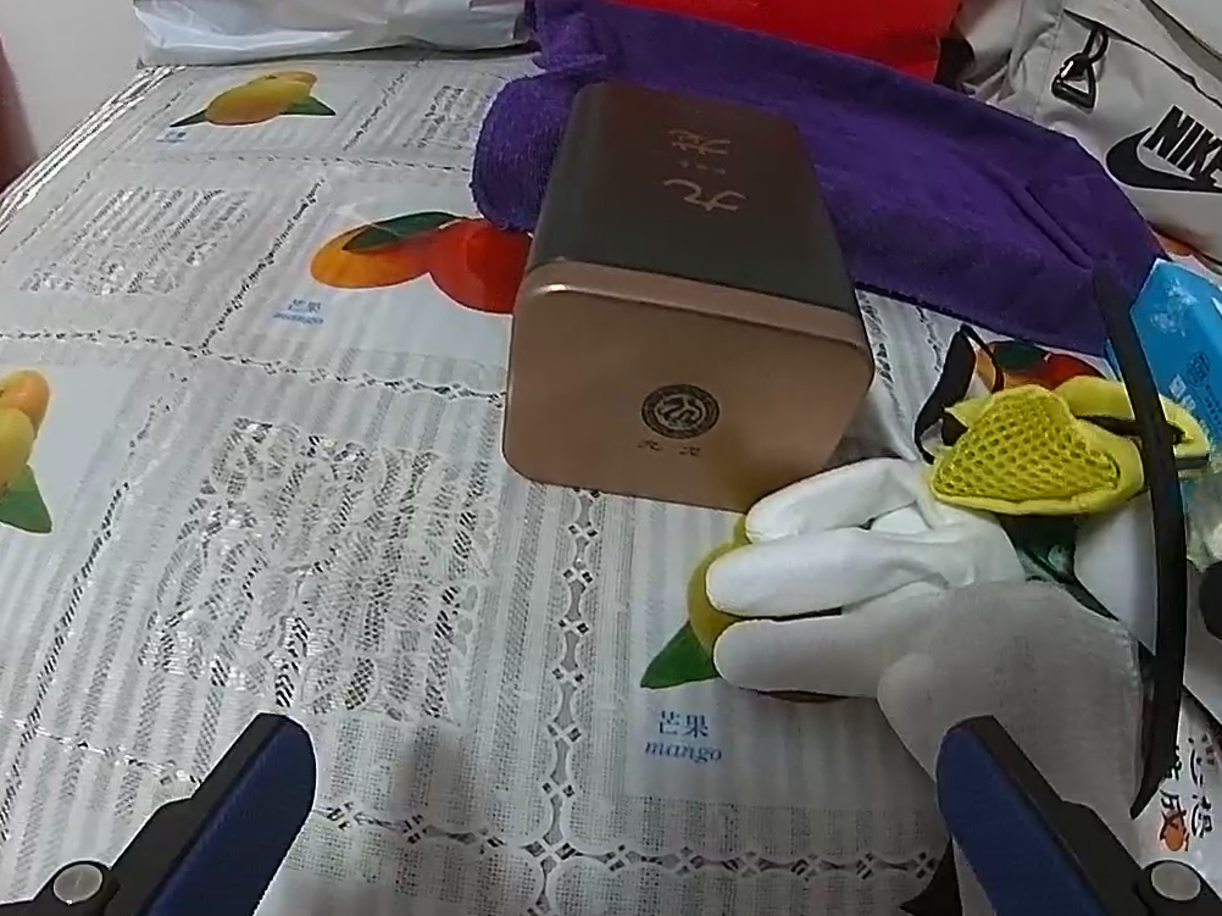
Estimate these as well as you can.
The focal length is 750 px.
(1) How wide should I open the fingers to get around the bronze tin box? Give it in mm. Digits only.
Solution: 74
(2) Between the translucent pouch and the fruit-print tablecloth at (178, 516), which is nearer the lens?
Solution: translucent pouch
(3) Distance, the fruit-print tablecloth to the bronze tin box at (690, 345)? Give it in mm. Digits only.
Solution: 132
(4) Give an estimate of the distance between the translucent pouch at (1020, 675) and the white glove at (837, 577). Give it in mm. Digits only.
Solution: 48
